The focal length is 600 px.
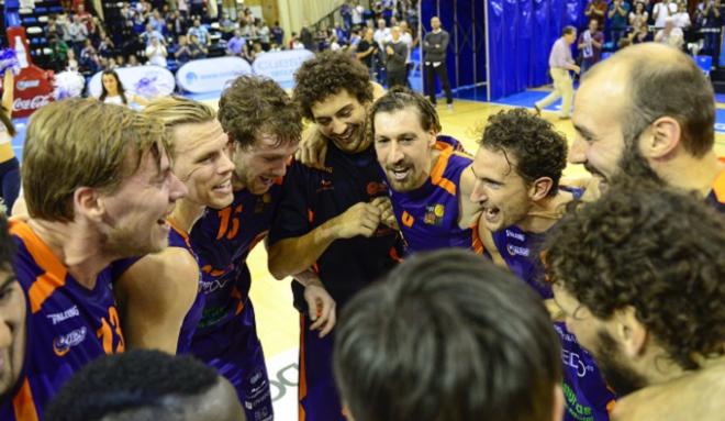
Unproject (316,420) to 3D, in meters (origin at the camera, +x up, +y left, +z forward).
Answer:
(-1.28, 0.28, 3.64)

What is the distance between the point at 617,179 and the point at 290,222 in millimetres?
1914

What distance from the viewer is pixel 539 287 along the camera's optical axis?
2459 millimetres

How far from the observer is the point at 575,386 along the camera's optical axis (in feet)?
7.91

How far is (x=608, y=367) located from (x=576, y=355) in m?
0.89

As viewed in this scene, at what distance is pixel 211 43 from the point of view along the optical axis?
2333cm

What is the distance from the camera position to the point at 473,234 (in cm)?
303

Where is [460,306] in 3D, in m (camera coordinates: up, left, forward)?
(-0.15, -0.15, 0.91)

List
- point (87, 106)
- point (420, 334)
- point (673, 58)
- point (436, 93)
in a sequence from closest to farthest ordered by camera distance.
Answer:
point (420, 334), point (87, 106), point (673, 58), point (436, 93)

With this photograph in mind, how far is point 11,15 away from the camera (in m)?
20.1

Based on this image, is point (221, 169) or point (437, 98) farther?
point (437, 98)

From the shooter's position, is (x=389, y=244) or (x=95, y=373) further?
(x=389, y=244)

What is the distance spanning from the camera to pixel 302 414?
3705mm

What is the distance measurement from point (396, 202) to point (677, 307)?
2041 mm

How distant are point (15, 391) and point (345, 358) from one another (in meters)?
1.06

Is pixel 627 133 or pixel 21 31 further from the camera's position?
pixel 21 31

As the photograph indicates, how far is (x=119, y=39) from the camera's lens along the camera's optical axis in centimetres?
2242

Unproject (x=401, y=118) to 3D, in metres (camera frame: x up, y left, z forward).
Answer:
(0.47, -0.20, 3.06)

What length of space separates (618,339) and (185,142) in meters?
1.79

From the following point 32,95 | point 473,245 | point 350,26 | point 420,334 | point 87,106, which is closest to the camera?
point 420,334

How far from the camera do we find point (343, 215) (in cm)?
319

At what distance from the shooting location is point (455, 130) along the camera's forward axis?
1270 cm

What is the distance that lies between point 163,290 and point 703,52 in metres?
16.1
